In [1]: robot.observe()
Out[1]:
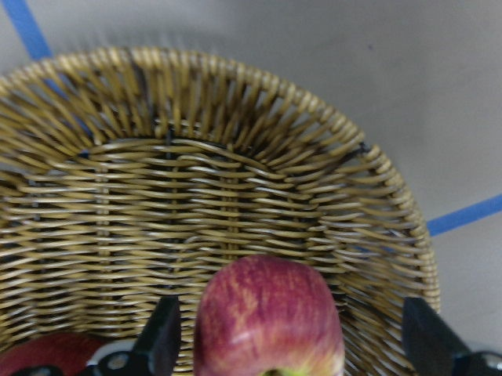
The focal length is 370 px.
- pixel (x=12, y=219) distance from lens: 191 mm
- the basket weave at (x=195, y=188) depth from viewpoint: 195 mm
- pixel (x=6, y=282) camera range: 201 mm
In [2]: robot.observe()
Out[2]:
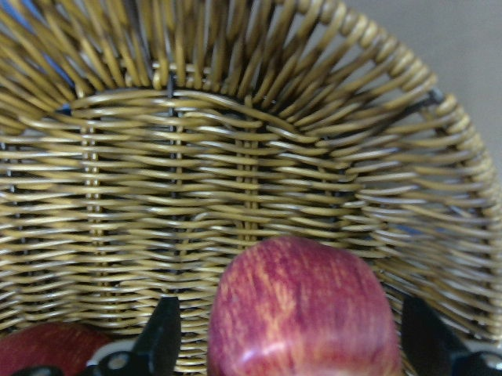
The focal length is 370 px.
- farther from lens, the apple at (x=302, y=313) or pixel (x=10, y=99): pixel (x=10, y=99)
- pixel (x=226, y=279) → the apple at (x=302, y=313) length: 31 mm
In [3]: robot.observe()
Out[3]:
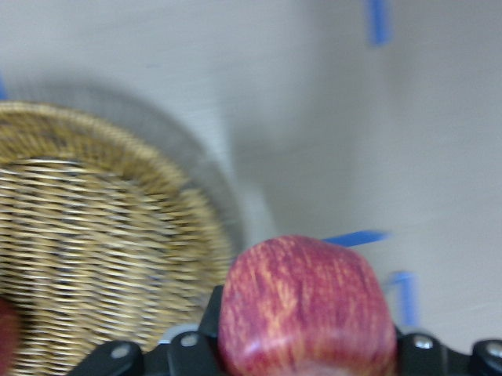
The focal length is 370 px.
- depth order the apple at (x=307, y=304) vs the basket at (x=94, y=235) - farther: the basket
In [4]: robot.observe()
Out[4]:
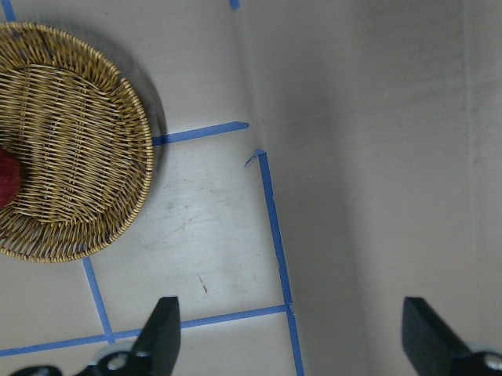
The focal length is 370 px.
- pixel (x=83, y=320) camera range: 472 mm
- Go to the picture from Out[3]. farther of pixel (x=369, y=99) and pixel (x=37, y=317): pixel (x=37, y=317)
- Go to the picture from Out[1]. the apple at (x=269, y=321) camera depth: 148 mm
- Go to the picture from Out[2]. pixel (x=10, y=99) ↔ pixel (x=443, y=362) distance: 180 mm
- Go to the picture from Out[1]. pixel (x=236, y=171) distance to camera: 194 mm
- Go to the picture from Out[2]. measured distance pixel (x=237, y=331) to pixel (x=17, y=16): 134 mm
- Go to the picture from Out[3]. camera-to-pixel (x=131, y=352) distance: 103 mm
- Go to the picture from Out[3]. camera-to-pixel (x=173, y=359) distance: 99 mm
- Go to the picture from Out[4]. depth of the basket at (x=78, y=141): 408 mm
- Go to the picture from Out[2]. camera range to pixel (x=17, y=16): 132 mm
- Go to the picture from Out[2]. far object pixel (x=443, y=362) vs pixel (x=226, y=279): pixel (x=226, y=279)
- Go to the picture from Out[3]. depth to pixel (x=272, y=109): 224 mm
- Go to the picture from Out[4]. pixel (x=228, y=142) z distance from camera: 415 mm
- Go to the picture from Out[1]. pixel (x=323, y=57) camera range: 177 mm
